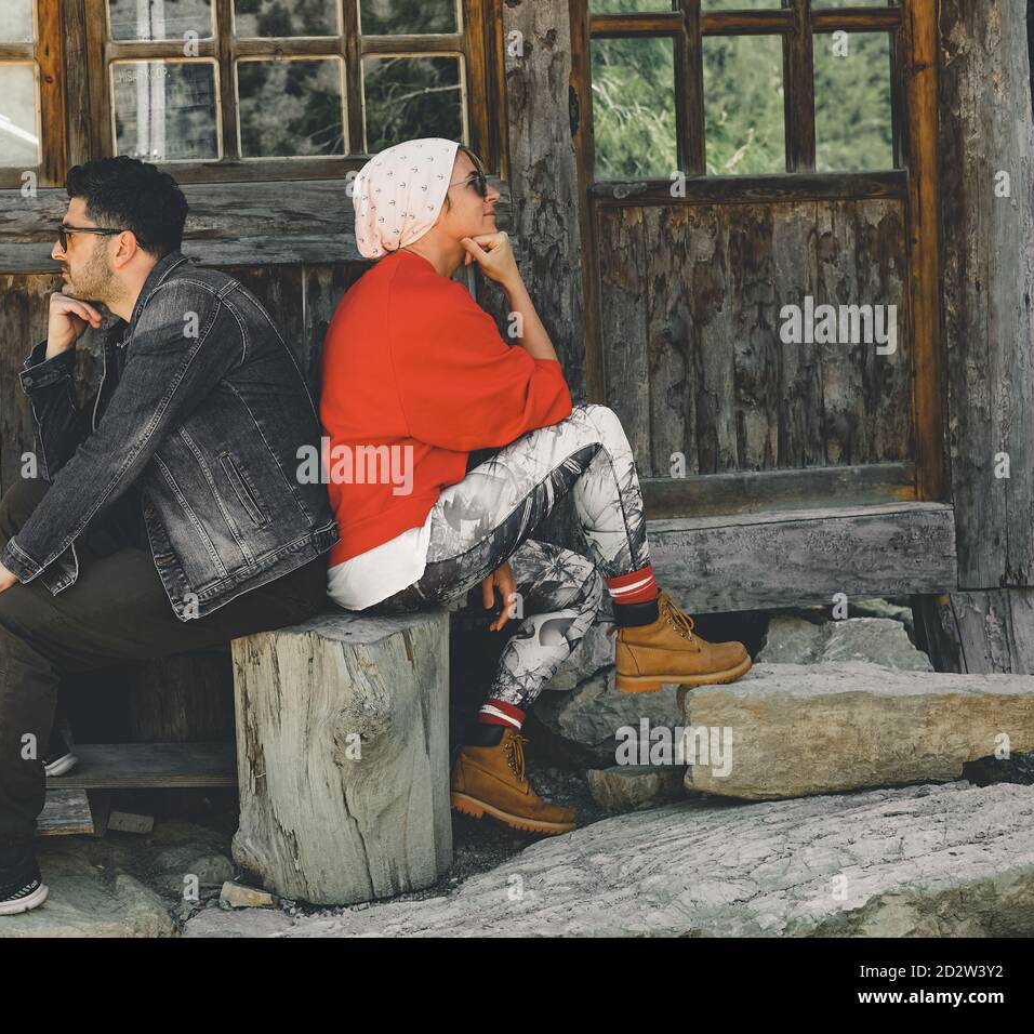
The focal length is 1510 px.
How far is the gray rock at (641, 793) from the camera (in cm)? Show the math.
Endpoints: (588, 790), (684, 785)
True size ~ 28.5 cm
Size in the image = sqrt((684 - 588)**2 + (790 - 785)**2) = 96 px
Depth = focal length * true size / size in the image = 1510 * 28.5 / 96 = 448.3 cm
